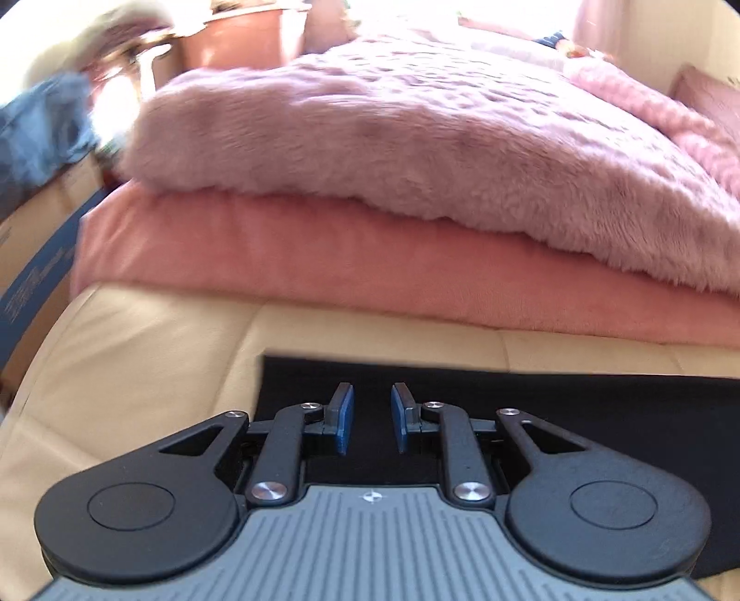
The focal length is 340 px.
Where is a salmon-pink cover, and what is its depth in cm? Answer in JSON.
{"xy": [277, 258], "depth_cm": 27.6}
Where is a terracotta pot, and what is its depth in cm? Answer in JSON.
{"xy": [236, 36], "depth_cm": 119.6}
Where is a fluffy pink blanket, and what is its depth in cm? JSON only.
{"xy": [393, 138], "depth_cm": 24.6}
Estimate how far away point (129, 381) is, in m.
0.223
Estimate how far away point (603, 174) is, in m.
0.236
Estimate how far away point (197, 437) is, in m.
0.079
